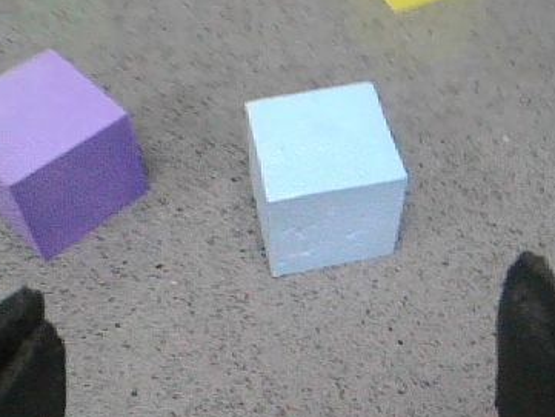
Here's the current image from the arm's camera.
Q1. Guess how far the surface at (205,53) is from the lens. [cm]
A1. 43.9 centimeters

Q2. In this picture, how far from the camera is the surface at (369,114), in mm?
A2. 329 millimeters

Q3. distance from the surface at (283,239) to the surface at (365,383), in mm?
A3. 70 millimeters

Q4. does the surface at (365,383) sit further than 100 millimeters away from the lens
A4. yes

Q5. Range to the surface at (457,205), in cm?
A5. 37.2 centimeters

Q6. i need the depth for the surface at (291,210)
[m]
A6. 0.310 meters

